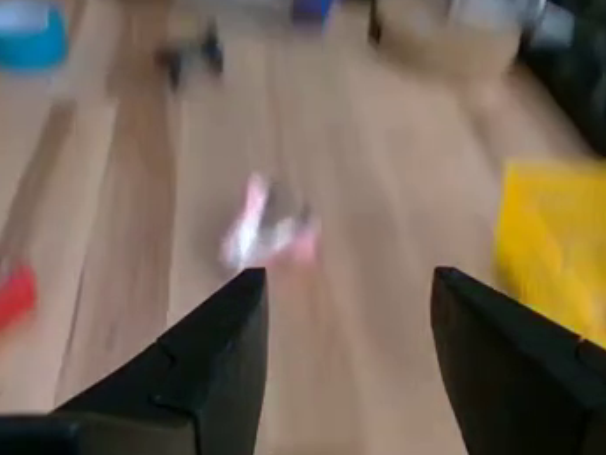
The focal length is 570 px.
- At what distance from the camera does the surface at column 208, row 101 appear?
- 0.420 meters.
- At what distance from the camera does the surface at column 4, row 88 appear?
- 0.391 meters.
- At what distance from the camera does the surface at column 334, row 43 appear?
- 0.525 meters.
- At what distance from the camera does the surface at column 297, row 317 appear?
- 0.293 meters.
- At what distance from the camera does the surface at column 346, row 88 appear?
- 0.467 meters.
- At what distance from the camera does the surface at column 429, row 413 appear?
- 0.266 meters.
